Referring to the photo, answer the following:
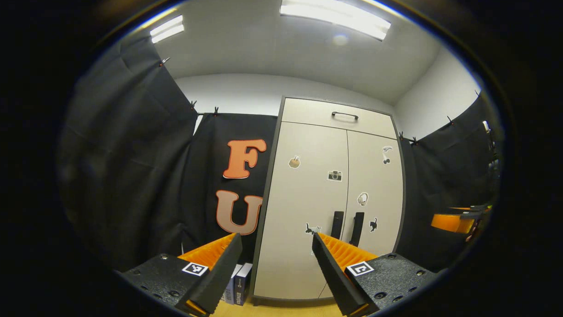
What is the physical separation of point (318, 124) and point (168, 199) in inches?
40.18

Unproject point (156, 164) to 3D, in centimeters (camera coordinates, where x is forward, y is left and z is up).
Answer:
(66.5, 76.9, -3.6)

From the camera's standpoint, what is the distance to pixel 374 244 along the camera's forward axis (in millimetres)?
366

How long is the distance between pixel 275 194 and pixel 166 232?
86.9cm

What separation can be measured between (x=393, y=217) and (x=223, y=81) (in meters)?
2.800

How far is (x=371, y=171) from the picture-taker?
1.500ft

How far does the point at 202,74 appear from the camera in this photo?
83.69 inches

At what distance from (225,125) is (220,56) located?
1846 mm

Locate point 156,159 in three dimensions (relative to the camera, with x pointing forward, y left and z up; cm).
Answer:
(66.8, 77.0, 0.0)

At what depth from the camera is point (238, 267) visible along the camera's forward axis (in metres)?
0.454

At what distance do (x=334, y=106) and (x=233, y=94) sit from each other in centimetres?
185.2

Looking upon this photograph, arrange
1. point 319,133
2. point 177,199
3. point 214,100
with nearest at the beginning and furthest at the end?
point 319,133 < point 177,199 < point 214,100

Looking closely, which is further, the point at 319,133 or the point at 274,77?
the point at 274,77

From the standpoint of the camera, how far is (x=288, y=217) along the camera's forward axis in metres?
0.412

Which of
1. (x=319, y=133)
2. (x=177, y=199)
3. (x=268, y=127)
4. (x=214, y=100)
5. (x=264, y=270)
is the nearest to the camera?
(x=264, y=270)

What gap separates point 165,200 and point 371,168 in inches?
45.00

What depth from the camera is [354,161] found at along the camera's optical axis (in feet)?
1.612

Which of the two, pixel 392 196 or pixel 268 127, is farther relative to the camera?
pixel 268 127

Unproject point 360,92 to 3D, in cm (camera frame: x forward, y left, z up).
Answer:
(224.2, -150.8, 143.3)

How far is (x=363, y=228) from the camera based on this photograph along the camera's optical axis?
1.323ft

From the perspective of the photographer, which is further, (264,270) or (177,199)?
(177,199)

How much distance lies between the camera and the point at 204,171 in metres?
0.976

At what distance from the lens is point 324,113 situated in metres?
0.576
